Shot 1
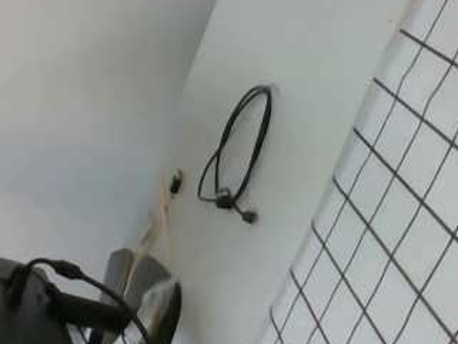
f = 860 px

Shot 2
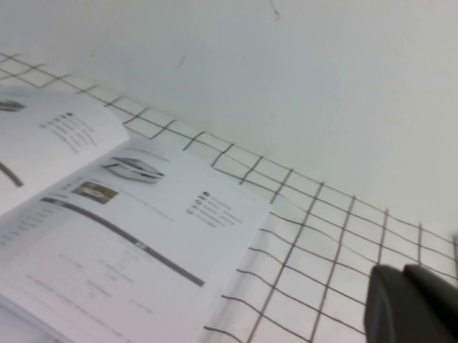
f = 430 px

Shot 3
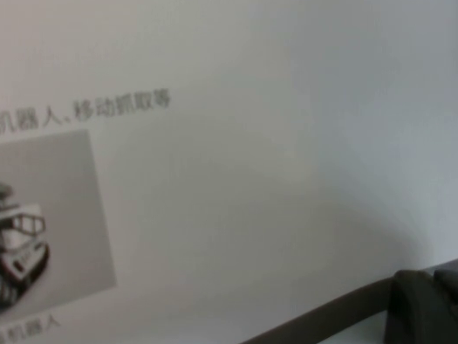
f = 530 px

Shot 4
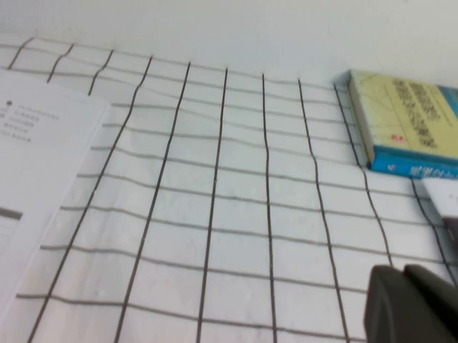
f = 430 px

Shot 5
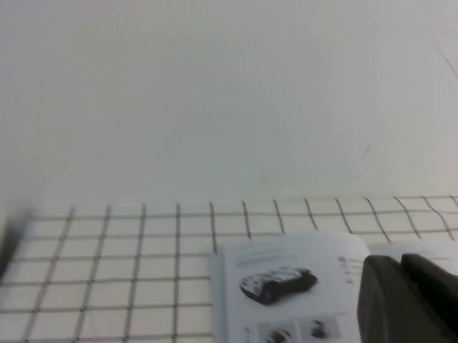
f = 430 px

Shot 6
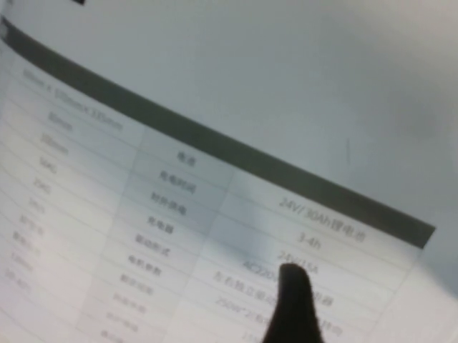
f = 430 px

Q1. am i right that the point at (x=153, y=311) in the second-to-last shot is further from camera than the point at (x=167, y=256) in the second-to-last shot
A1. No

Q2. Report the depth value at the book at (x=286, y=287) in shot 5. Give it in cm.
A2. 51.3 centimetres

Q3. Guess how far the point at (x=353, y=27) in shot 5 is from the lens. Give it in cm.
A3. 53.7 centimetres

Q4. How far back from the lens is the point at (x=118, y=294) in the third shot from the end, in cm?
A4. 27.5 centimetres

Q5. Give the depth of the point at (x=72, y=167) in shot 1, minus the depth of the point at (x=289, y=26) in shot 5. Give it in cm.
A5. 77.8 centimetres

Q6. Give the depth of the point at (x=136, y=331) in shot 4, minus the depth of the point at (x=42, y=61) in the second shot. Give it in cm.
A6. -44.5 centimetres

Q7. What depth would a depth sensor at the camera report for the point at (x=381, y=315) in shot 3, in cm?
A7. 11.6 centimetres

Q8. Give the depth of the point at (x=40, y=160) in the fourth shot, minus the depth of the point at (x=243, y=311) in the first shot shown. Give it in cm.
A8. -39.1 centimetres

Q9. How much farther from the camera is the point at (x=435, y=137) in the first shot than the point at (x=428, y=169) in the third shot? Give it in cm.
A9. 42.9 centimetres

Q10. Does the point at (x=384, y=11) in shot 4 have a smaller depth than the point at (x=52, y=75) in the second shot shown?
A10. Yes

